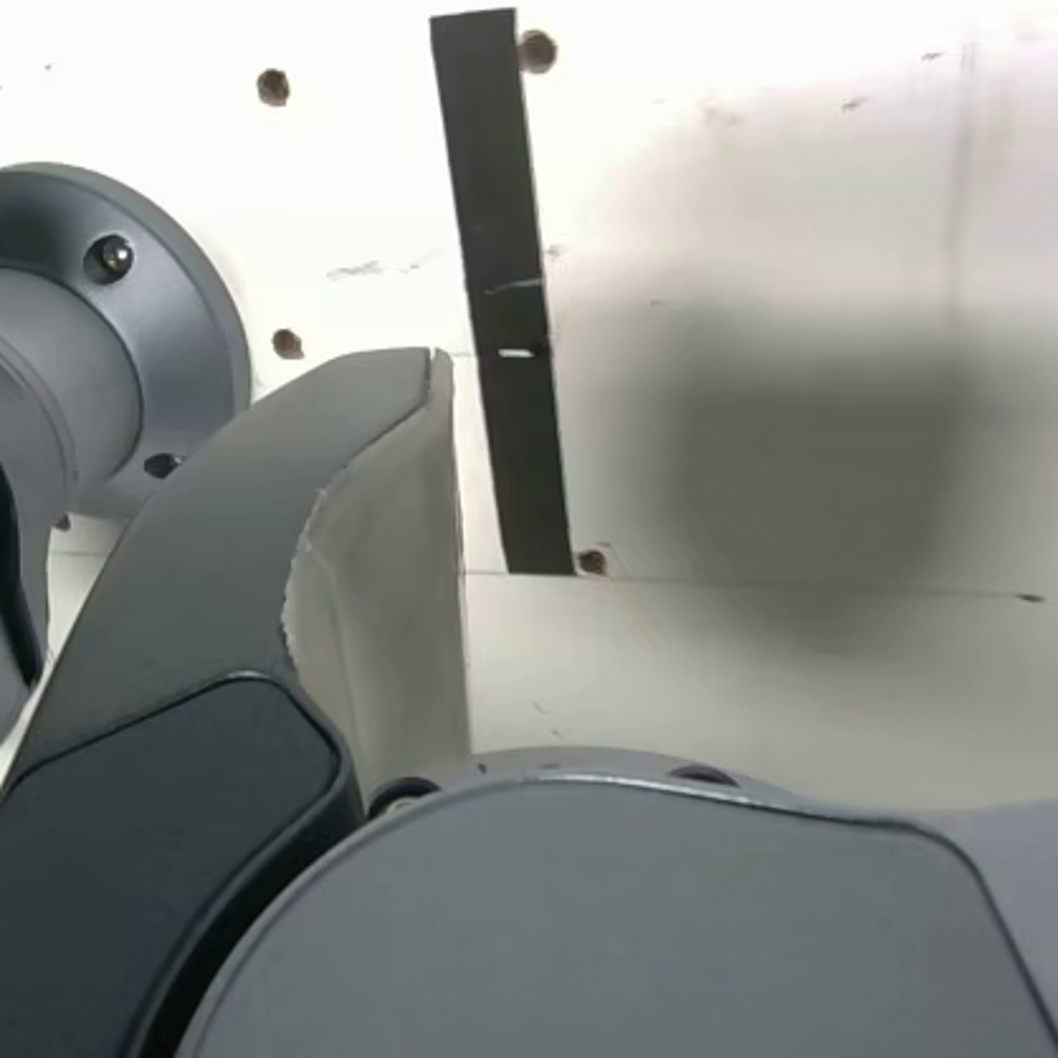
real length of the black strip: 5.9 inches
the black strip width, estimated: 0.8 inches
